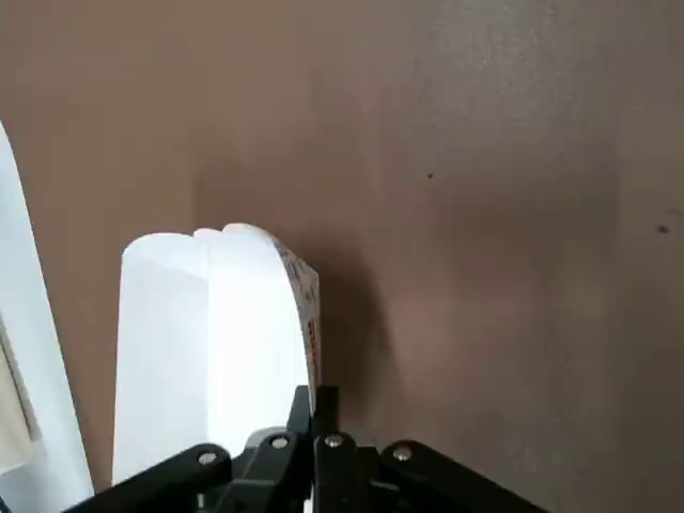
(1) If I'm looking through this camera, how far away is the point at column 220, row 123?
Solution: 0.213 metres.
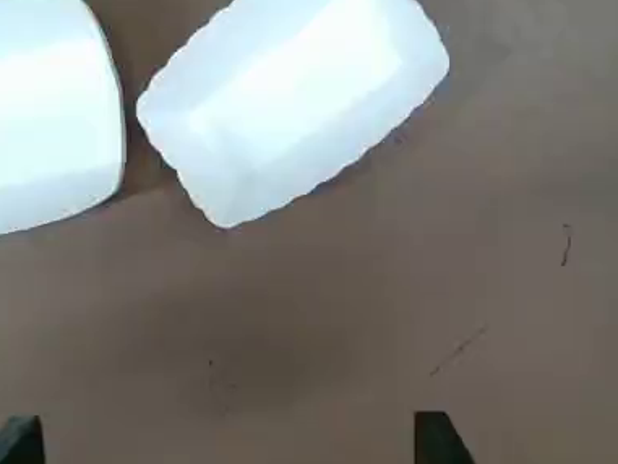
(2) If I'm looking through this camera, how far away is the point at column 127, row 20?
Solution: 0.316 metres.
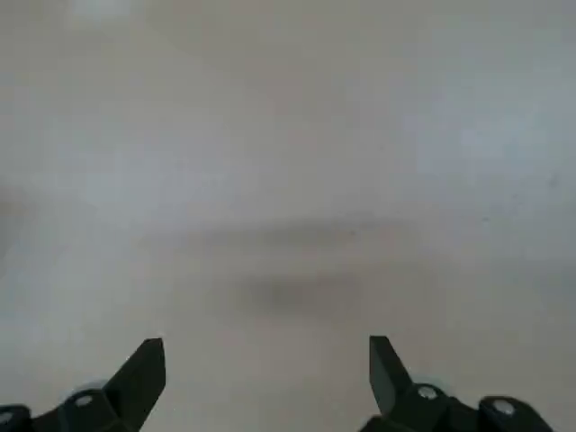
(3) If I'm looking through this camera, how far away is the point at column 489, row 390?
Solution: 0.381 metres.
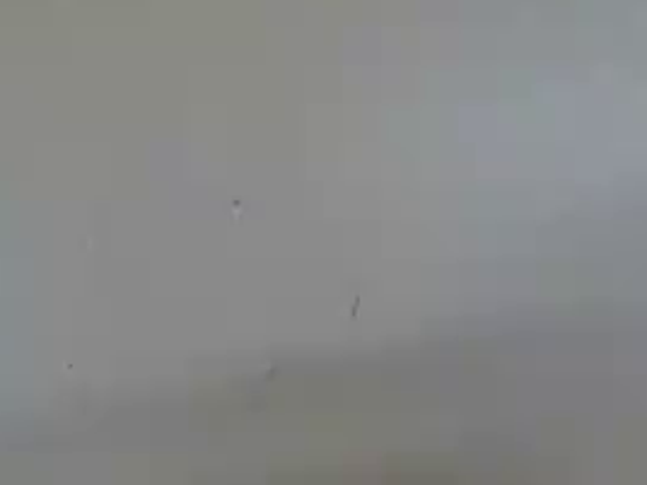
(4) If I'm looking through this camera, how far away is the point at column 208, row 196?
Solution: 0.620 metres.
